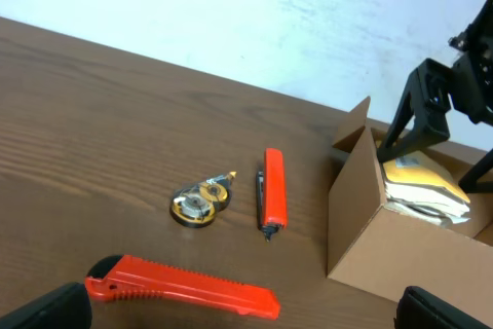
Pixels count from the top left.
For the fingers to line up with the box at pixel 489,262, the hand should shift 18.7 cm right.
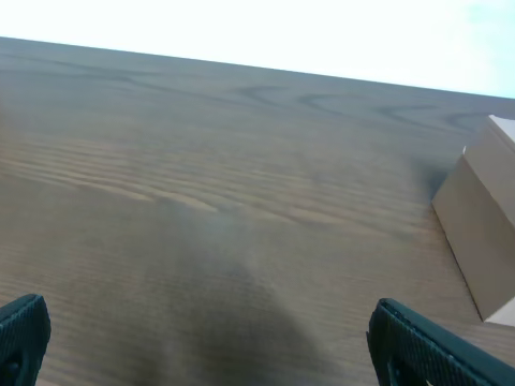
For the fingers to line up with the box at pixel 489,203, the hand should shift 21.7 cm right.
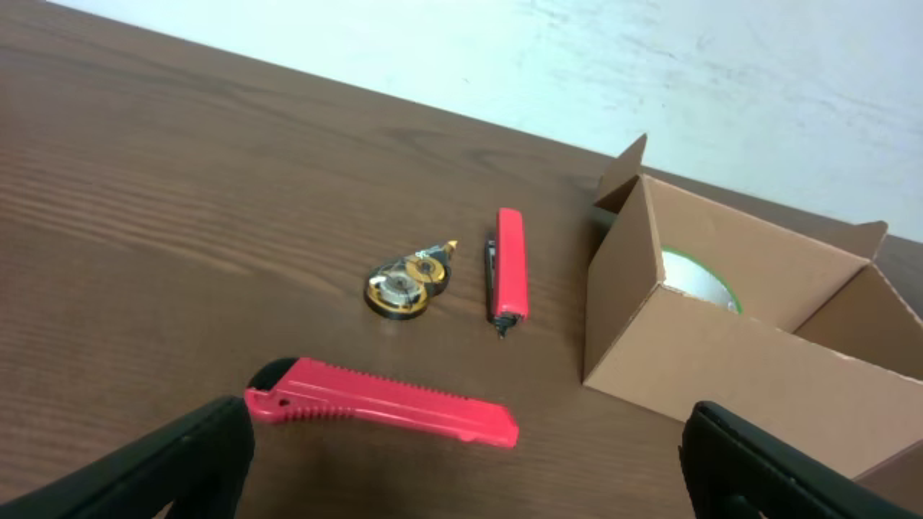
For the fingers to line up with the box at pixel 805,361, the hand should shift 18.0 cm right.
